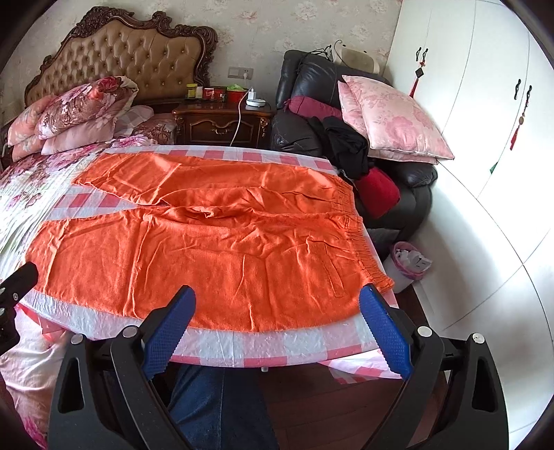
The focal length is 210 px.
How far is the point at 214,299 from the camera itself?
280 millimetres

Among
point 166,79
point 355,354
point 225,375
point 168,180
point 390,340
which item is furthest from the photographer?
point 166,79

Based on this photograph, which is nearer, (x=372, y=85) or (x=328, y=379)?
(x=328, y=379)

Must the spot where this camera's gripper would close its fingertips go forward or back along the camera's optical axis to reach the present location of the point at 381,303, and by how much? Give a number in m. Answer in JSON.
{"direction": "back", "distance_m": 0.040}

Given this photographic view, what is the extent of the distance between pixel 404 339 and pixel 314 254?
30.0cm

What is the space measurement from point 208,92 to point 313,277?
1.326 metres

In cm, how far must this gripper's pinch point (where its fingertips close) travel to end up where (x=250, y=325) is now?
16.1

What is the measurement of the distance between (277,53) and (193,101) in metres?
0.675

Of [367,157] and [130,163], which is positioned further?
[367,157]

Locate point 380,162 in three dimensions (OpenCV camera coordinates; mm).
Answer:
(537, -357, 1005)

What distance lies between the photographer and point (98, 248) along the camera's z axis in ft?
0.938

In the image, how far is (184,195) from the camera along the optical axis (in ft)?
1.297

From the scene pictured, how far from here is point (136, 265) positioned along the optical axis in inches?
11.20

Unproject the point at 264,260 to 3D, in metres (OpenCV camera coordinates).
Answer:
(-0.023, 0.050, 0.341)

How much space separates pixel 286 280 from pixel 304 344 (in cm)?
10.3

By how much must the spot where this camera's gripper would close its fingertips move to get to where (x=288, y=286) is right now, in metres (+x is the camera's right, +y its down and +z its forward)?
(0.014, 0.049, 0.185)

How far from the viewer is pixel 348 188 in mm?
544

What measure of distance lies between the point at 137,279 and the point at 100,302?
0.076m

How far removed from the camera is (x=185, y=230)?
0.351 meters

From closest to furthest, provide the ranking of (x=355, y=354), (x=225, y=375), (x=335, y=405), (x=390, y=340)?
(x=390, y=340), (x=355, y=354), (x=225, y=375), (x=335, y=405)

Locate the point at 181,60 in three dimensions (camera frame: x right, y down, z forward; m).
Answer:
(-0.646, -1.134, 0.983)

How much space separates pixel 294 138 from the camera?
79.1cm

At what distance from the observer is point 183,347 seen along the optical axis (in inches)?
8.91

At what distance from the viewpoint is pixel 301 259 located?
13.94 inches

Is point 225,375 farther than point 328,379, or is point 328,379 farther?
point 328,379

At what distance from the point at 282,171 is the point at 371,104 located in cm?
66.4

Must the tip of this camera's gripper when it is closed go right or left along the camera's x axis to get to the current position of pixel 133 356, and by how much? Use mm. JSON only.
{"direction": "left", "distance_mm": 52}
